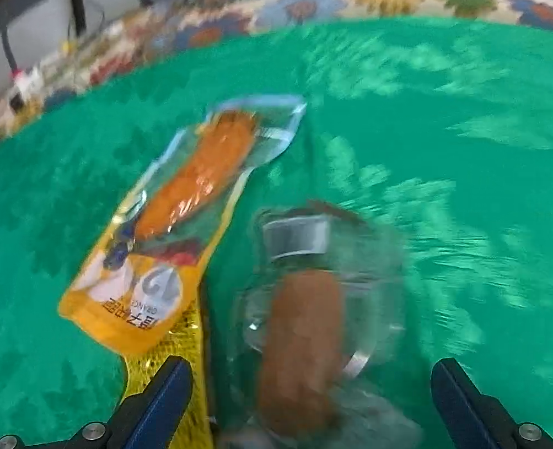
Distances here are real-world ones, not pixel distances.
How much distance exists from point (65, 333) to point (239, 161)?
139 mm

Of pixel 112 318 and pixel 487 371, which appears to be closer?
pixel 487 371

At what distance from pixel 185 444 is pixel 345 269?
9.2 centimetres

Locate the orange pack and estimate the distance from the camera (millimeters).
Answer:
[183,212], 166 millimeters

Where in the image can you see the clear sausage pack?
(304, 350)

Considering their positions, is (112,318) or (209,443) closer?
(209,443)

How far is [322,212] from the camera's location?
5.77 inches

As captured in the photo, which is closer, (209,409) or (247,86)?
(209,409)

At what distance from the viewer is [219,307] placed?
0.479ft

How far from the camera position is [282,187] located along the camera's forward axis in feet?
0.580

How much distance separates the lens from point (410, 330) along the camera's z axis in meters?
0.119

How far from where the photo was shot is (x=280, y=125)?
19.7 cm

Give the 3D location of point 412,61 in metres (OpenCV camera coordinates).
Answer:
(0.099, -0.128, 0.225)

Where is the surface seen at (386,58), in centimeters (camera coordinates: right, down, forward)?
(8.0, -13.1, 23.3)

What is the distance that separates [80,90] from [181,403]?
787 mm

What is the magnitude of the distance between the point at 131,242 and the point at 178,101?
0.151m

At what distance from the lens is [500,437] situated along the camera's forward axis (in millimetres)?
56

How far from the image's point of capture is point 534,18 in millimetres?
437

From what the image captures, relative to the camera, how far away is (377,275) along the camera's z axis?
0.124 m
